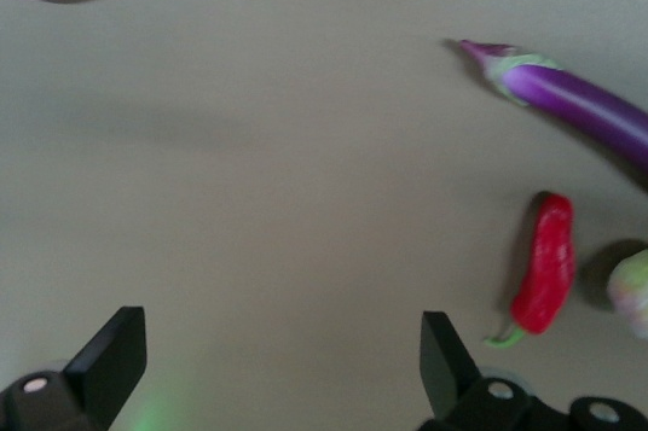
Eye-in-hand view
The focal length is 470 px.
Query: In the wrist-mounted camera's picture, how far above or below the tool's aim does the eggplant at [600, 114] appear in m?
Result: Up 0.081m.
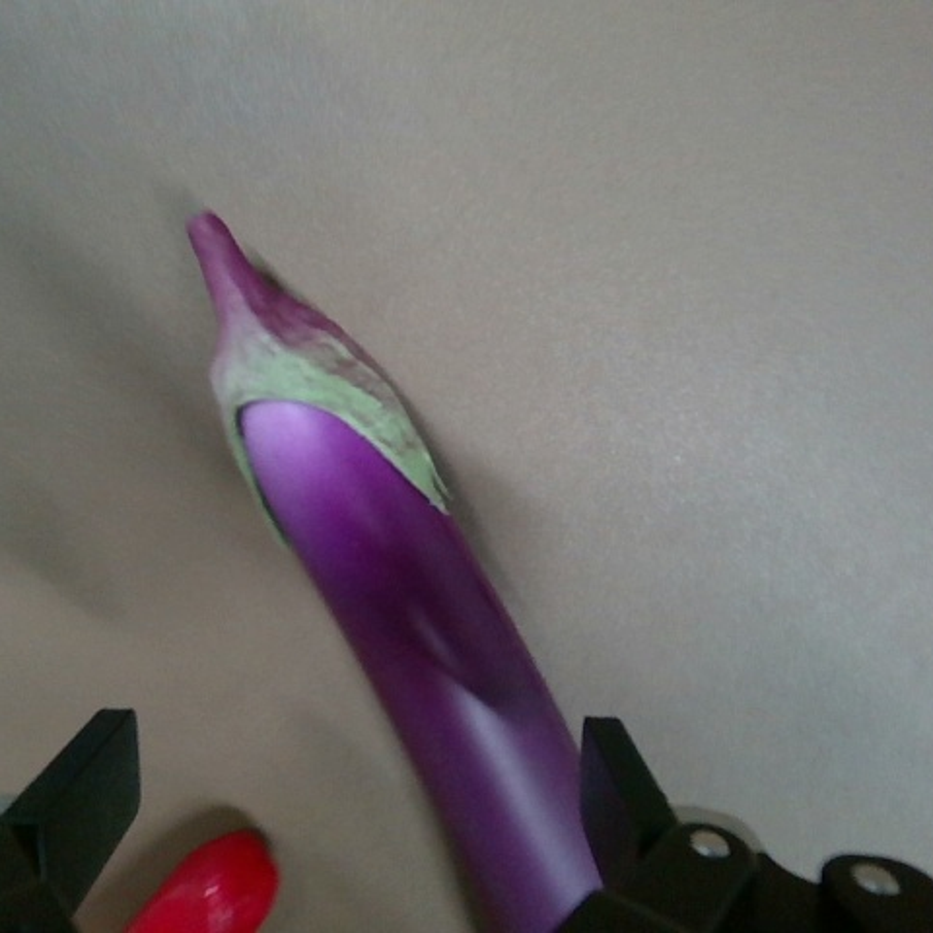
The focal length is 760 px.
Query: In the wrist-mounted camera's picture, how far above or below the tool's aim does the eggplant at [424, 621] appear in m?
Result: Up 0.027m.
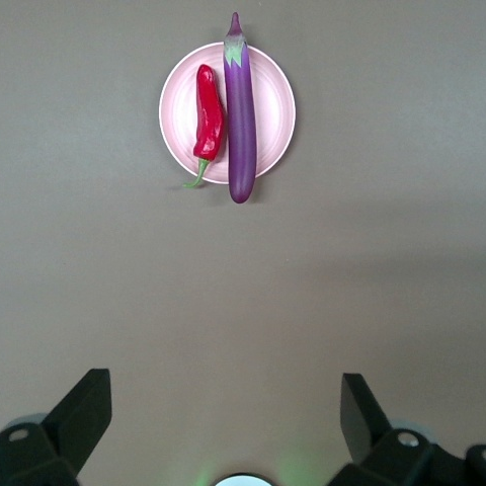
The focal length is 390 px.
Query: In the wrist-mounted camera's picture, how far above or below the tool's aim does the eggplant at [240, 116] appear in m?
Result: Up 0.207m.
